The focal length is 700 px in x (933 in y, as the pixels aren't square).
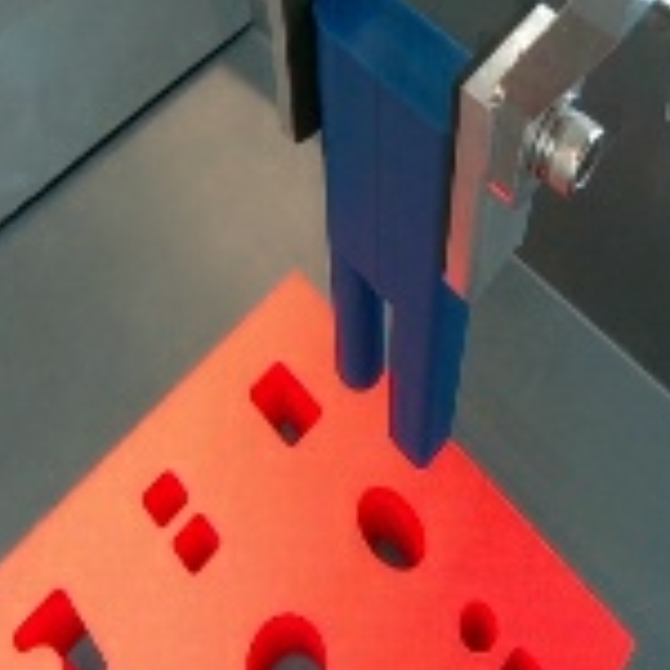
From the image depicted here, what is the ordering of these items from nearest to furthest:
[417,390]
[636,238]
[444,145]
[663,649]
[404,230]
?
[444,145], [404,230], [417,390], [663,649], [636,238]

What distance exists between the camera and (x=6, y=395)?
0.43m

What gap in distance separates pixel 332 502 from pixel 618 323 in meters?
0.21

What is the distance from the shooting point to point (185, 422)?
369 millimetres

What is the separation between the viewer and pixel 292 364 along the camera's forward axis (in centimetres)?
38.4

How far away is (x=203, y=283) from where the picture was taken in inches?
18.47

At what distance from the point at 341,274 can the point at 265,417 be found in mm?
227

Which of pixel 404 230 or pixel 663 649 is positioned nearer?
pixel 404 230

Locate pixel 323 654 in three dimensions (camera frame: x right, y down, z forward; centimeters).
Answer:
(-0.5, 11.4, 33.2)

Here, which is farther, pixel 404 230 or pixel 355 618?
pixel 355 618

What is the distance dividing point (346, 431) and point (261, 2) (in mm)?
323

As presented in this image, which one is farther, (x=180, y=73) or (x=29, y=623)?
(x=180, y=73)

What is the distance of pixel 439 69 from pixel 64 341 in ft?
1.24

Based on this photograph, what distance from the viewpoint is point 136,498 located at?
0.35 meters

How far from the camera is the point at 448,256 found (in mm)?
135

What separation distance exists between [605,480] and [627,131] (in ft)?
0.50

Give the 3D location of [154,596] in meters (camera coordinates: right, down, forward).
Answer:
(-0.084, 0.092, 0.329)

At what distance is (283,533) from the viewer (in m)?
0.34

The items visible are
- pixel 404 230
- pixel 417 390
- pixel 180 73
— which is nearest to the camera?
pixel 404 230

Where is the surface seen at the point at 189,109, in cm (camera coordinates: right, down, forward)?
(-11.2, -13.2, 54.2)

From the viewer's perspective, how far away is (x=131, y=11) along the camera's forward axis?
20.94 inches

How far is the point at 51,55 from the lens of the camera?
505 mm

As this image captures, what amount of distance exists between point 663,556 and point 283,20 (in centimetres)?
34.7
